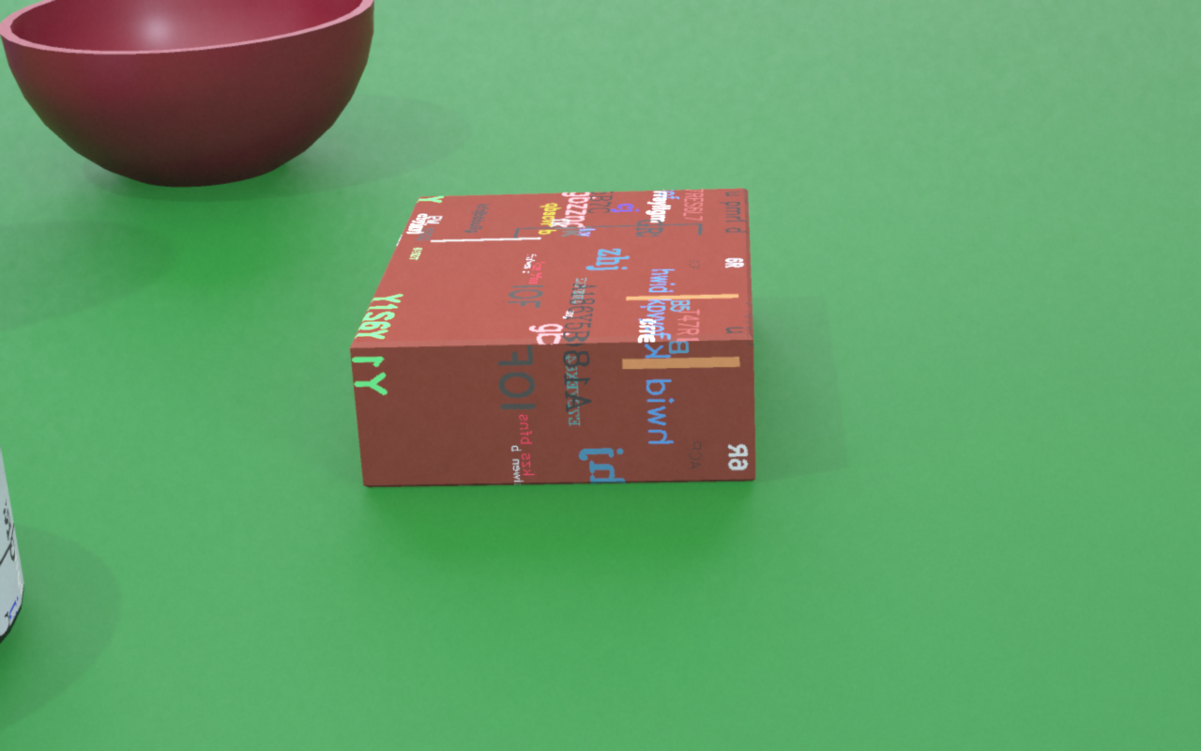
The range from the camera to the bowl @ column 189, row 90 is 51.5 centimeters.
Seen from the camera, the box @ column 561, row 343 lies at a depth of 35.7 centimeters.
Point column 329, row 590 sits 33.5 centimeters from the camera.
